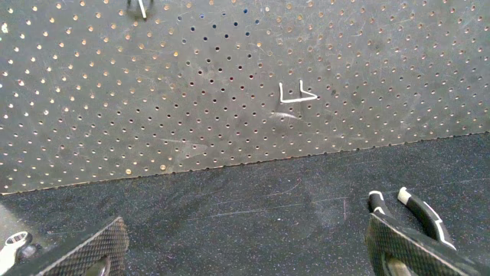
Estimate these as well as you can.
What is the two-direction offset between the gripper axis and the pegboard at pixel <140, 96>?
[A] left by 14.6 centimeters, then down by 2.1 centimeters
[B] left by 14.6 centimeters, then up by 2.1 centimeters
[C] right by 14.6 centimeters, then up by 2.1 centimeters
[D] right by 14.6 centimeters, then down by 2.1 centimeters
[A]
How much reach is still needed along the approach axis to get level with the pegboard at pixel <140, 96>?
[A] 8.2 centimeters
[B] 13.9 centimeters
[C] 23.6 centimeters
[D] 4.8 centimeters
[C]
